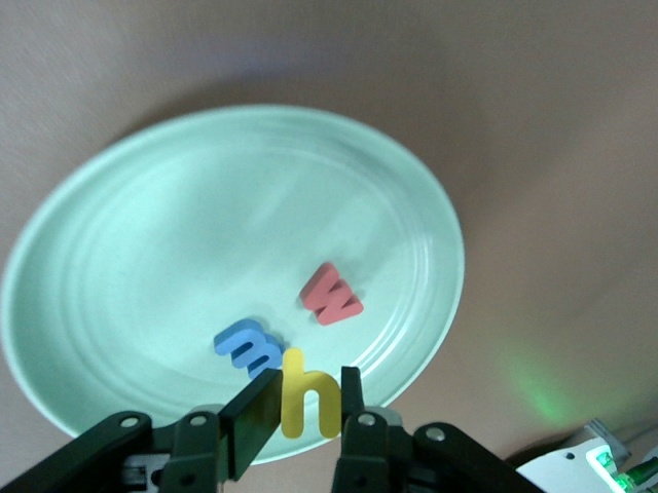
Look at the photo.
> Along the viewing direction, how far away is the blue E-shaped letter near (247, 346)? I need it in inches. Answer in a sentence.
The depth of the blue E-shaped letter near (247, 346) is 8.1 in.
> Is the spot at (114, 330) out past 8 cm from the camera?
Yep
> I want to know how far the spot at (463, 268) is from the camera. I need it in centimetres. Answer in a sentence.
The range from the camera to the spot at (463, 268) is 19.5 cm.
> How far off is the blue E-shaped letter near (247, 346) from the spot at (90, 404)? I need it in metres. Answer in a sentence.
The distance separating the spot at (90, 404) and the blue E-shaped letter near (247, 346) is roughly 0.076 m.
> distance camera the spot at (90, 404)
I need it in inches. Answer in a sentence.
The spot at (90, 404) sits 7.4 in from the camera.
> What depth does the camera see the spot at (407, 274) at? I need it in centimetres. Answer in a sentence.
The camera sees the spot at (407, 274) at a depth of 21.3 cm.
